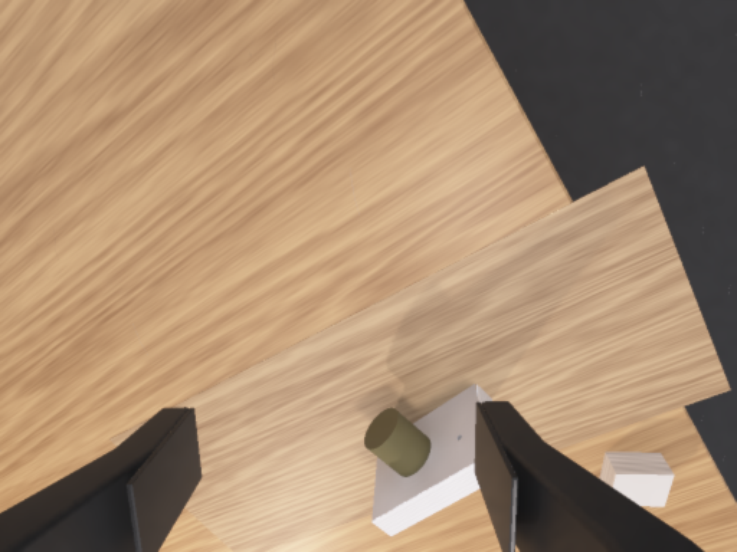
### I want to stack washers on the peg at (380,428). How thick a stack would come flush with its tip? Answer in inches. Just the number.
1.5

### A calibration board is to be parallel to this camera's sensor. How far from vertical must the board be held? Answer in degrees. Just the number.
63

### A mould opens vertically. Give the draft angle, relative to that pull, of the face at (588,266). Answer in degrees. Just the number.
90

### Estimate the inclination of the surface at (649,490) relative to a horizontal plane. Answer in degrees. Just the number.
0

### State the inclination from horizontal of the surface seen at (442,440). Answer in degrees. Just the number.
90

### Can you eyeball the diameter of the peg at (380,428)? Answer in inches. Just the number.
1.5

